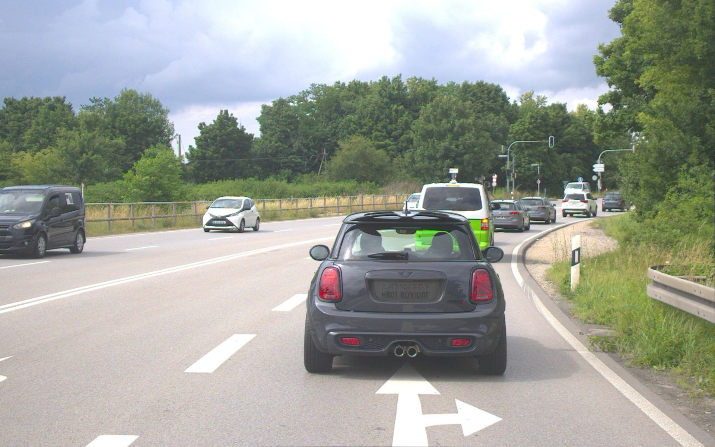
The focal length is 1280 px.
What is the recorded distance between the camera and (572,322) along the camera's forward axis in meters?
16.2

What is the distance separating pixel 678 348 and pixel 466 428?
3718 mm

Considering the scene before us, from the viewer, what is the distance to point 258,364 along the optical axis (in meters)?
11.8

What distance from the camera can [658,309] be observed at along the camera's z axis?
14328mm

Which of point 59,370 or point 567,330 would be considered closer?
point 59,370

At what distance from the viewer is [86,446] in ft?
25.8

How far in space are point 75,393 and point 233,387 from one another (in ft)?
4.12

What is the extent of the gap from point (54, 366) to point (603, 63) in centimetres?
3305

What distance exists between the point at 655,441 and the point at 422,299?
2.58 metres

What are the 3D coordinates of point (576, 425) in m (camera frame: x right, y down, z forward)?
(1.53, 1.42, 8.83)

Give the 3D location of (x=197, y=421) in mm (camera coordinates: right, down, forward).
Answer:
(-1075, 1374, 8727)

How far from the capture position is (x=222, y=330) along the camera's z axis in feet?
48.0

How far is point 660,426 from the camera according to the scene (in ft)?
28.6

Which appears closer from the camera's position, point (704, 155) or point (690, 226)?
point (690, 226)

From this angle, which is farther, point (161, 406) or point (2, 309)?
point (2, 309)

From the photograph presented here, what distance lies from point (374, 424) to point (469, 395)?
4.85ft

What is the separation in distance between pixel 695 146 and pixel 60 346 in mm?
18081

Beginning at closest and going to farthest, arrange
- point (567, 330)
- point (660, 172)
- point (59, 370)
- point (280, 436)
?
point (280, 436) → point (59, 370) → point (567, 330) → point (660, 172)

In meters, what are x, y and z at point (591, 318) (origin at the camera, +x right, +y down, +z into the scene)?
(3.06, 1.28, 16.54)

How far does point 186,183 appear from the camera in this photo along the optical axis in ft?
221

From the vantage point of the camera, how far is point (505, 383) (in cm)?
1022

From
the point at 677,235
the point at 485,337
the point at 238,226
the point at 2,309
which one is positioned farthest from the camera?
the point at 238,226

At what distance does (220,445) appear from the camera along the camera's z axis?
802 cm
